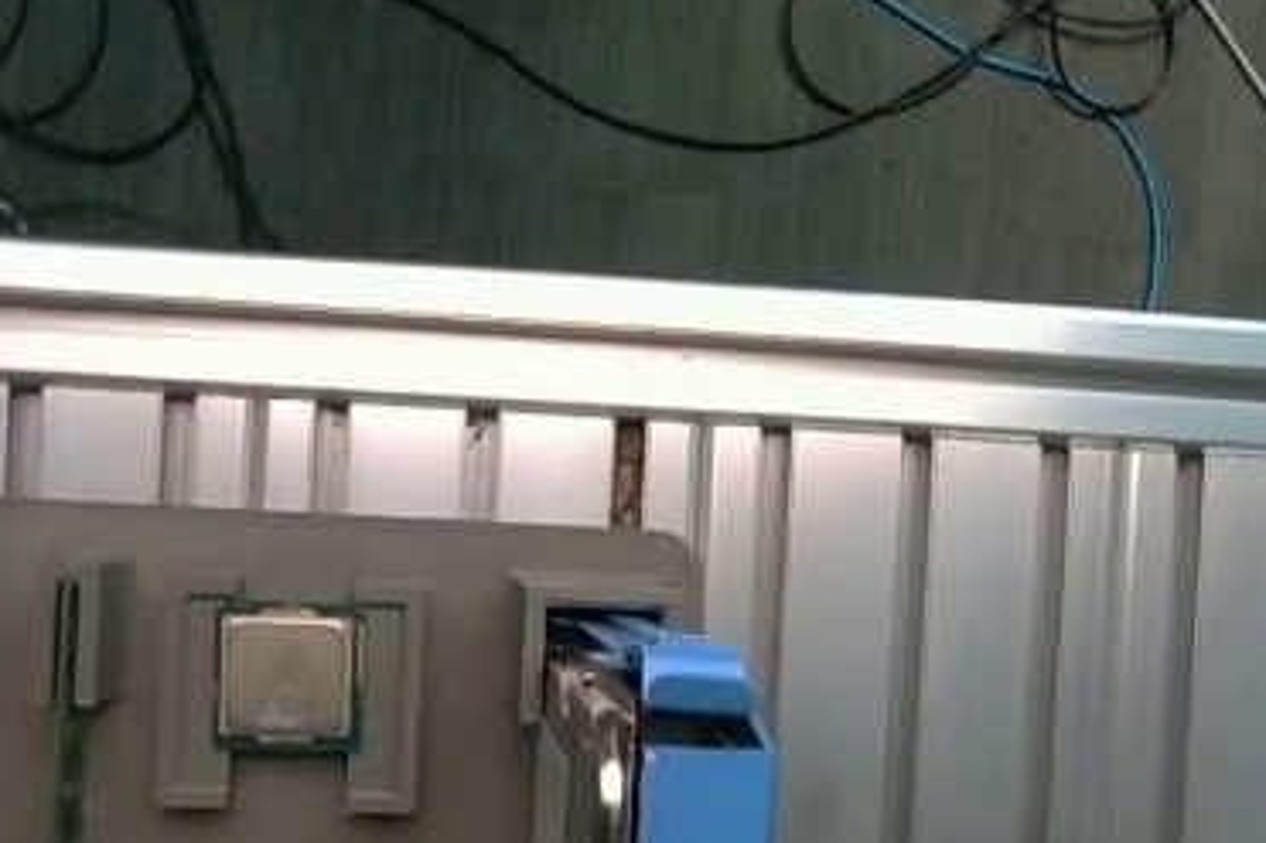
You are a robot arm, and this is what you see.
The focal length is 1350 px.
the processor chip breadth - 1.3in
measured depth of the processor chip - 13.3in
